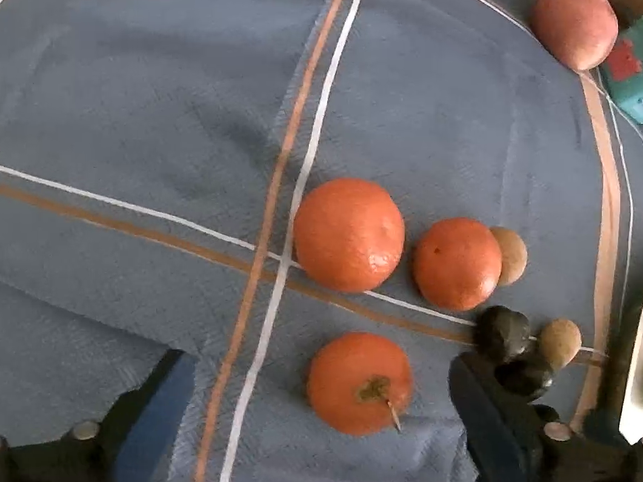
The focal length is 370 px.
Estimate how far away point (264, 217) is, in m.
0.13
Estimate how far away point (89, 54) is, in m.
0.12
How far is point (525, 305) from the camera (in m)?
0.16
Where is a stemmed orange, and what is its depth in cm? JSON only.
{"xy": [362, 382], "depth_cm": 10.5}
